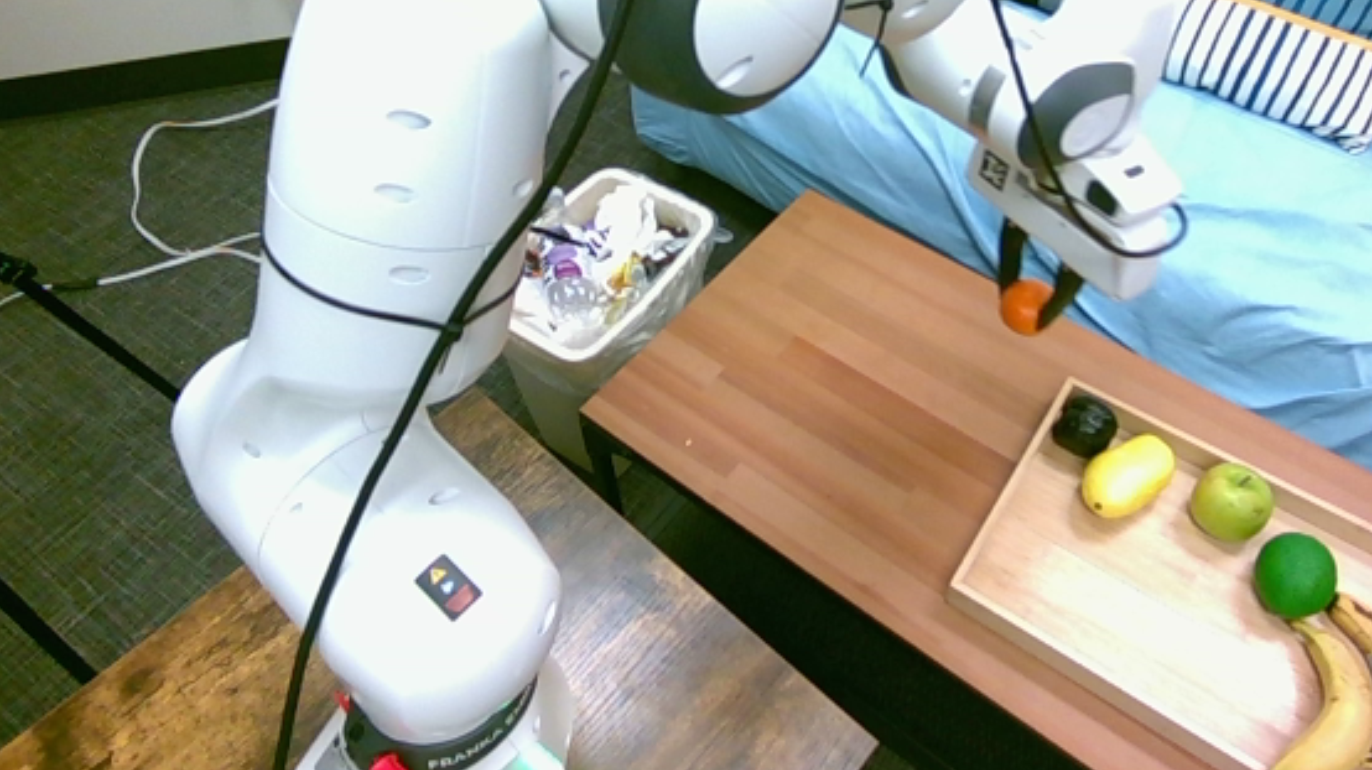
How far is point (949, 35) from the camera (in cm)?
73.3
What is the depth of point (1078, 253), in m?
0.840
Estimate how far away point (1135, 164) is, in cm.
78.8
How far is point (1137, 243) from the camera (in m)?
0.782
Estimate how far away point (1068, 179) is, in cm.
79.6
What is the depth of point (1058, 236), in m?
0.855
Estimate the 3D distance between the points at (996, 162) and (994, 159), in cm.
0.3
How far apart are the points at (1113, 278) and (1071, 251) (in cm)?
4.8
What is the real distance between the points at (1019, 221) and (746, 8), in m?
0.608
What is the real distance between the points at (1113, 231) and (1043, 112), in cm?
15.8
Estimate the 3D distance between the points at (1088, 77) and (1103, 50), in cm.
3.1
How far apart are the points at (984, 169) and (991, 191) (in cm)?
2.2
